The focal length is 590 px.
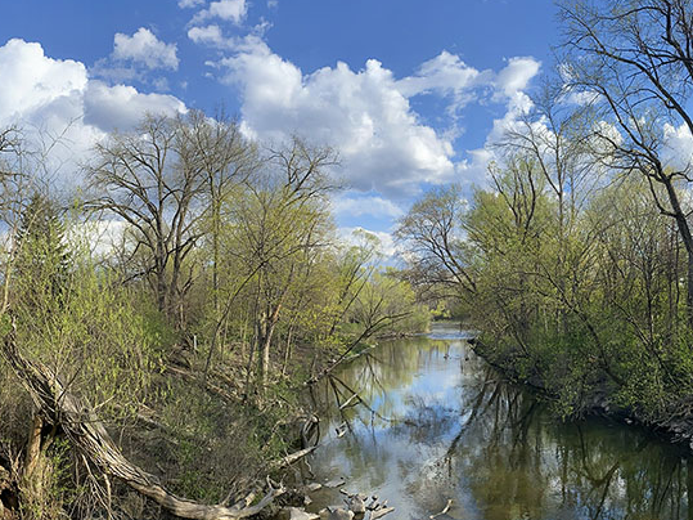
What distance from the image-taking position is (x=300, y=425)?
16.7 metres

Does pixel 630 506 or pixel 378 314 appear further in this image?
pixel 378 314

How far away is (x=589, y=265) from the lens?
1985cm

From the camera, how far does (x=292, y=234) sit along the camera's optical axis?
58.6ft

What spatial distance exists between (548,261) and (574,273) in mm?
1425

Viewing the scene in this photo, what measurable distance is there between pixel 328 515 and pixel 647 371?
1056 centimetres

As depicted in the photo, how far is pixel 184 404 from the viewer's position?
10840mm

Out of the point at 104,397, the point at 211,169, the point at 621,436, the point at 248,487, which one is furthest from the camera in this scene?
the point at 211,169

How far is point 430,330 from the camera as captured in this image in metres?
54.3

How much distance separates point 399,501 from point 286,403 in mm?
5002

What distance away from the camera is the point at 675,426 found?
15.5 metres

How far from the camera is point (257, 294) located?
56.4 ft

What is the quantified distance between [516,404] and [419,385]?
18.7 feet

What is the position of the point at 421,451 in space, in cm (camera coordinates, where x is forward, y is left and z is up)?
(1553, -200, -505)

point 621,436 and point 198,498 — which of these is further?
point 621,436

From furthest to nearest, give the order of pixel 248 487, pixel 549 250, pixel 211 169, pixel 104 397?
1. pixel 211 169
2. pixel 549 250
3. pixel 248 487
4. pixel 104 397

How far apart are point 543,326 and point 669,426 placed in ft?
25.3

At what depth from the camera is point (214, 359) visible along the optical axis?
17.9 metres

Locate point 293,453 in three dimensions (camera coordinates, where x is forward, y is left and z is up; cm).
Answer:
(1326, 114, -431)

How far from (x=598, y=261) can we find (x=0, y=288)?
1756 centimetres

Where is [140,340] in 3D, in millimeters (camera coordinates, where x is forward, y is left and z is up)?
(9960, 3344, -1320)

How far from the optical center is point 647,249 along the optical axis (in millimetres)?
16842

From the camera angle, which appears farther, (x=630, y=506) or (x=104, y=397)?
(x=630, y=506)
